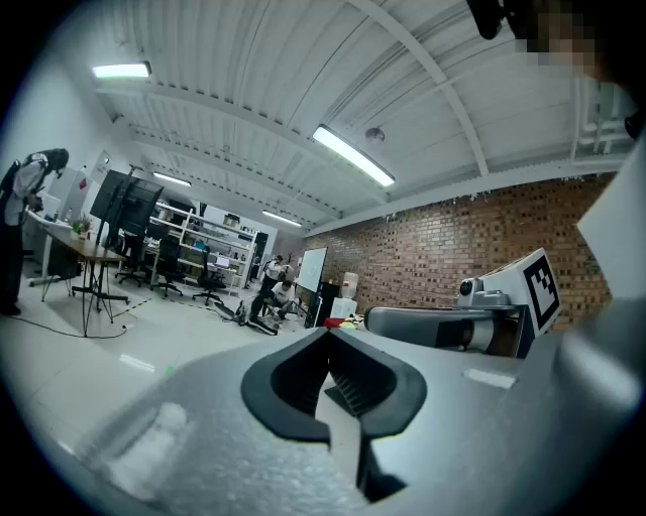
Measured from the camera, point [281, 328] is 2.5m away.
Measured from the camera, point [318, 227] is 4.9m away.
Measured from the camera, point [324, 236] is 4.4m away.
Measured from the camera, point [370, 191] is 2.4m away.
